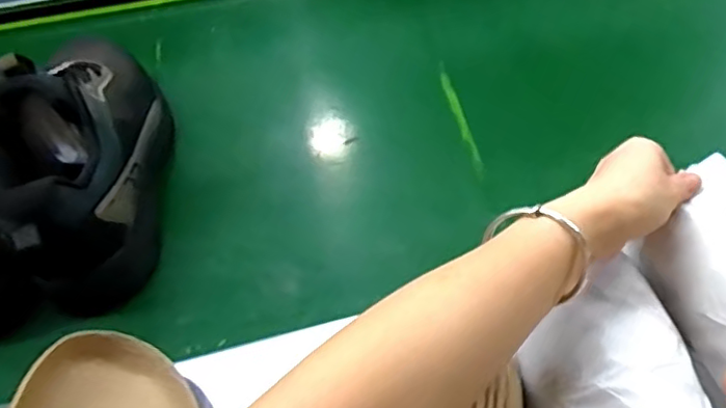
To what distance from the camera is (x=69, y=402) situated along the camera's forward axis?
1.422 ft

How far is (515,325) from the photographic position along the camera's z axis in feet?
1.027

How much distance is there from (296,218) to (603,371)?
1.162ft

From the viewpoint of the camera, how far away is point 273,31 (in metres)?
0.817

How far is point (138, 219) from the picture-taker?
58.6 centimetres

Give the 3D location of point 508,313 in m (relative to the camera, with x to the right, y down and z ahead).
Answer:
(0.075, 0.056, 0.305)

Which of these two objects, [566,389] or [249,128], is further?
[249,128]

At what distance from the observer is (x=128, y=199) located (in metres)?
0.574

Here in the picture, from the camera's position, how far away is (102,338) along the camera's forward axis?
45.6cm

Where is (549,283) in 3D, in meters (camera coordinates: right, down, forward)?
(0.103, 0.044, 0.327)

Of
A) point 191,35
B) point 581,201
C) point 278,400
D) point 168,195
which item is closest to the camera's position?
point 278,400

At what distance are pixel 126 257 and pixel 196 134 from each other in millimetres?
184

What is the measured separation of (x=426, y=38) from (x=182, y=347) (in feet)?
1.496

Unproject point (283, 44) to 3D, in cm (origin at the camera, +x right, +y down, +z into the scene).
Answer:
(-9.2, -19.4, 79.7)

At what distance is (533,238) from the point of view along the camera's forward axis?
0.322 metres

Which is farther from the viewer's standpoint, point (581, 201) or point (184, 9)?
point (184, 9)

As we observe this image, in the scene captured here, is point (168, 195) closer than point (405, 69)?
Yes

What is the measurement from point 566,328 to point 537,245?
9.1 centimetres

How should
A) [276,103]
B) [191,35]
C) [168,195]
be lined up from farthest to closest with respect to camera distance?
[191,35], [276,103], [168,195]

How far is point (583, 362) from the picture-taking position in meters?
0.360

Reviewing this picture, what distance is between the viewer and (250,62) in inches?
30.69

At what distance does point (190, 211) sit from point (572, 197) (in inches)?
16.20

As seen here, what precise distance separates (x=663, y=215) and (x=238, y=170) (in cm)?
44.2
